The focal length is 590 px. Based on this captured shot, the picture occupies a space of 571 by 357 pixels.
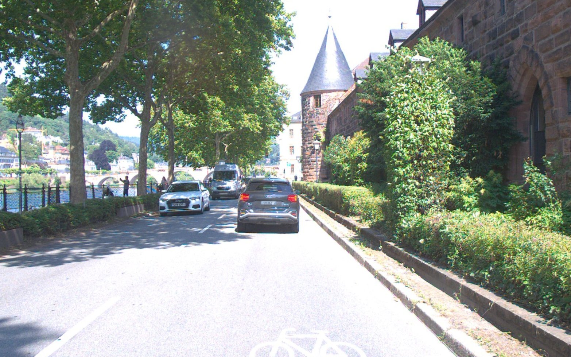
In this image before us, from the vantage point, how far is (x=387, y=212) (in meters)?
13.2

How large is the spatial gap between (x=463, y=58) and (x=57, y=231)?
49.4 feet

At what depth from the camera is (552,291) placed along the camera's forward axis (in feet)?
16.7

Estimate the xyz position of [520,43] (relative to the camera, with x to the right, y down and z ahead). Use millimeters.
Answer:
(7897, -4315, 19670)

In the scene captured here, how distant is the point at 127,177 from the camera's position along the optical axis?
42.9 metres

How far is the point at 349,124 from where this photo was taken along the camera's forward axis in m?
58.3

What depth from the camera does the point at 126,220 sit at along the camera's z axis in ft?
74.9

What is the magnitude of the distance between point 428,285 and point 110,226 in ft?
48.7

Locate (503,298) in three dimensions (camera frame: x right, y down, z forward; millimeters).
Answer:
(2122, 1110, 5714)

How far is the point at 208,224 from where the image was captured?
19.4 metres

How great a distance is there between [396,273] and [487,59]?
16.3 m

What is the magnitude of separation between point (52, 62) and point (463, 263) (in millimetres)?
29676

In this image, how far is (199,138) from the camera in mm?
74562

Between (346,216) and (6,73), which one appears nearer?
(346,216)

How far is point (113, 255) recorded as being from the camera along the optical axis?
1206 centimetres

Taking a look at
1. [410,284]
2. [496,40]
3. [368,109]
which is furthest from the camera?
[368,109]

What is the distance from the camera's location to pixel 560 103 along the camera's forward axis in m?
17.3

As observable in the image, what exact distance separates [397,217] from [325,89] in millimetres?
63483

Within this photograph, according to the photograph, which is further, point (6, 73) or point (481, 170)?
point (6, 73)

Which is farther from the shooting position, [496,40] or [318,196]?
[318,196]

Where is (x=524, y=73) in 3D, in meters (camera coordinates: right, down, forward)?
(8.08, -3.37, 19.75)

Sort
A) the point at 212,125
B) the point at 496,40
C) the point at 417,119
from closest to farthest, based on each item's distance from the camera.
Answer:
the point at 417,119 < the point at 496,40 < the point at 212,125

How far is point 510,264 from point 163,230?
13.5 metres
